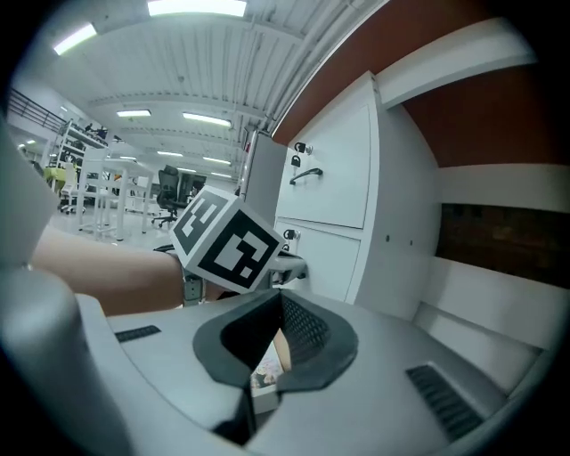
1. Let me know the depth of pixel column 351, row 166.
162 mm.
2. Let me know the depth of pixel column 362, row 279.
129 mm.
3. Let me know the depth of pixel column 272, row 111.
2193 mm.
4. Let me know the depth of pixel column 300, row 170.
301 mm.
5. Let me know the depth of pixel column 366, row 183.
138 mm.
6. Let me know the depth of pixel column 382, row 202.
129 mm.
